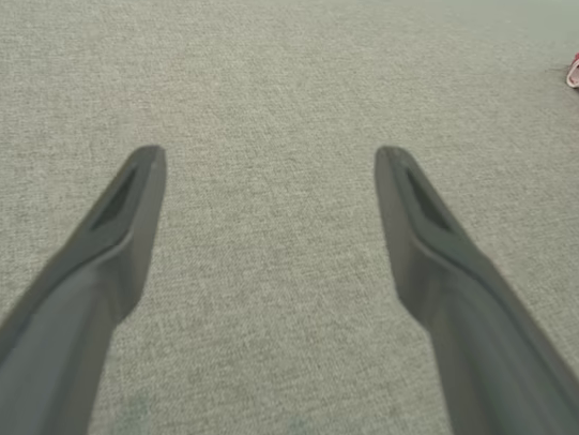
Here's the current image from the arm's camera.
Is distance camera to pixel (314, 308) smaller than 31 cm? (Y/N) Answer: Y.
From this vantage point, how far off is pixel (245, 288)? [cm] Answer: I'd say 18.8 cm.
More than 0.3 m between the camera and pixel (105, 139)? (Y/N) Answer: N.
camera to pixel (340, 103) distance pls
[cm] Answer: It's roughly 27.8 cm from the lens.
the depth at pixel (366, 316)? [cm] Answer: I'd estimate 19.4 cm.
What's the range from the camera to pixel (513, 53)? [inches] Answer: Roughly 15.6 in from the viewpoint.
